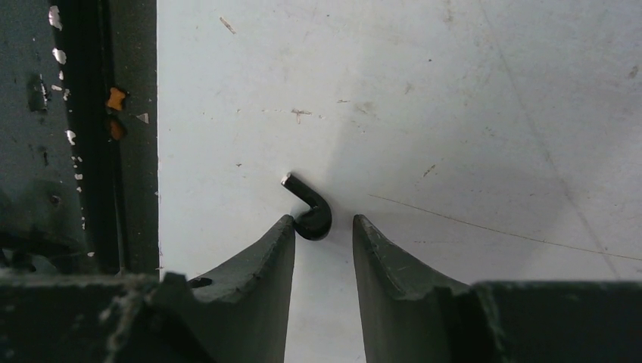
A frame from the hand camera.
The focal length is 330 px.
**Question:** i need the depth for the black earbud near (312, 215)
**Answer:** 148 mm

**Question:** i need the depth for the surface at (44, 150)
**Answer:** 140 mm

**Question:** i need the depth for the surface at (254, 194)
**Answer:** 147 mm

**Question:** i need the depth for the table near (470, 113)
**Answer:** 123 mm

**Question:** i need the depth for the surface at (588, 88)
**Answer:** 116 mm

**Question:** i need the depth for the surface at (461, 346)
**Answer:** 42 mm

